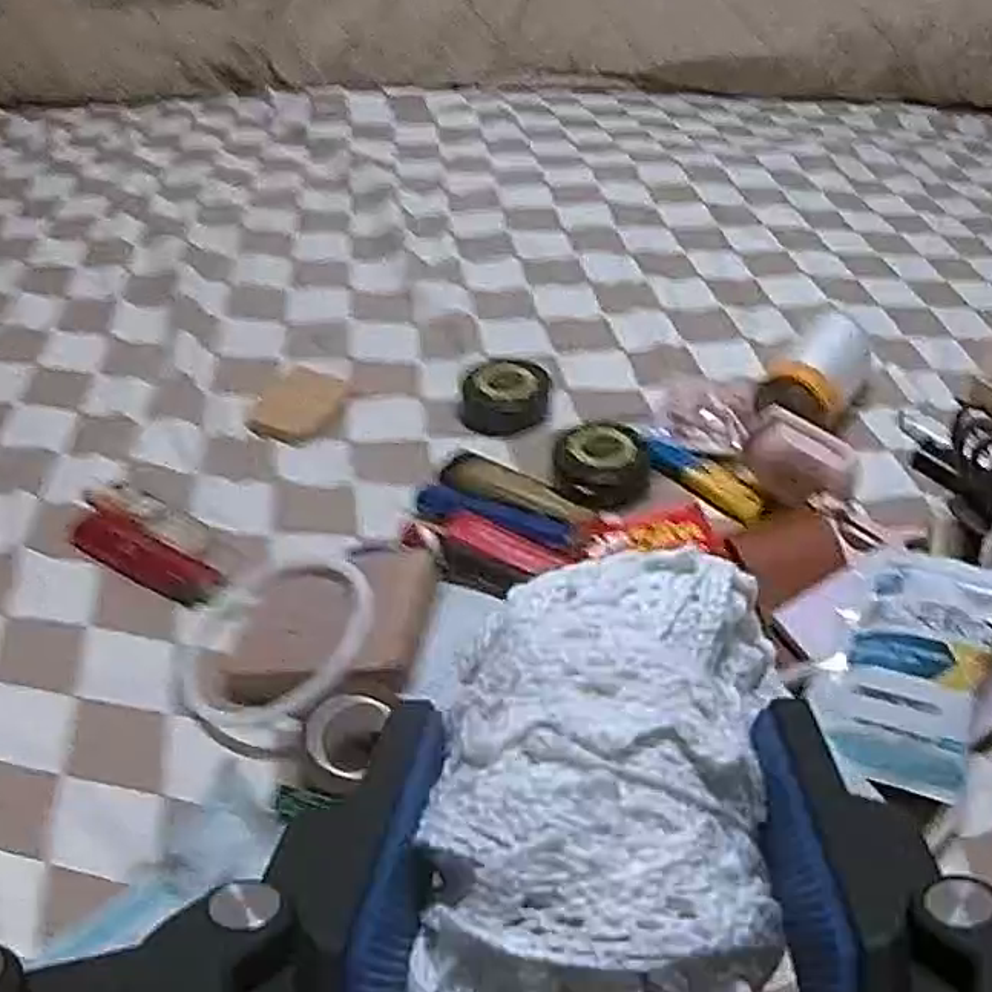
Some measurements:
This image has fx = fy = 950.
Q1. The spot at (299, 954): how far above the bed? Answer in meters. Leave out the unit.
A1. 0.194

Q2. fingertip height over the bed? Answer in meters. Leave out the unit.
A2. 0.165

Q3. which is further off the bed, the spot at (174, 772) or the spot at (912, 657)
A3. spot at (912, 657)

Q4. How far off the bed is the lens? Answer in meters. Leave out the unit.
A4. 0.274

